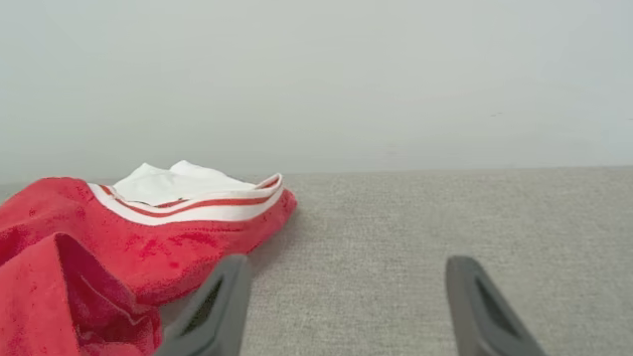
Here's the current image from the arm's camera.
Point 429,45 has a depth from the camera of forty-nine centimetres.
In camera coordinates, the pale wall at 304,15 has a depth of fifty centimetres.
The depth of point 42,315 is eighteen centimetres.
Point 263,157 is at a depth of fifty-eight centimetres.
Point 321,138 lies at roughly fifty-six centimetres from the camera.
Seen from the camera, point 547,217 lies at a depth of thirty centimetres.
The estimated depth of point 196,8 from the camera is fifty-one centimetres.
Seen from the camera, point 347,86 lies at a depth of fifty-three centimetres.
